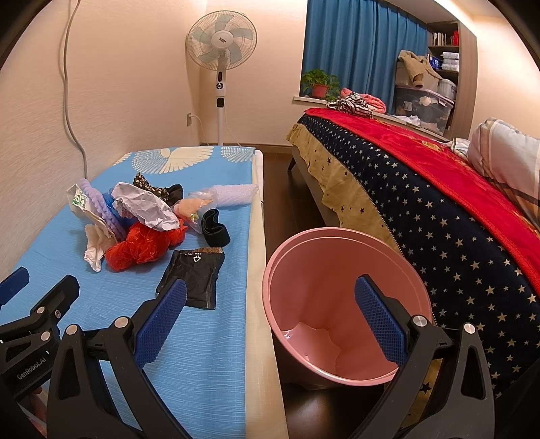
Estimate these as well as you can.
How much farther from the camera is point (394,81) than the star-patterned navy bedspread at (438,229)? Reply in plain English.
147.4cm, approximately.
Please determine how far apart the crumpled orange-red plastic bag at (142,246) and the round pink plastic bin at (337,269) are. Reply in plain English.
Best guess: 31.4cm.
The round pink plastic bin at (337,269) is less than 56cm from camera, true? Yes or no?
Yes.
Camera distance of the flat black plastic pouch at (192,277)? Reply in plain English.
Maybe 21.8cm.
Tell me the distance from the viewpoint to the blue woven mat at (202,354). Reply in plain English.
Looks like 15.1cm.
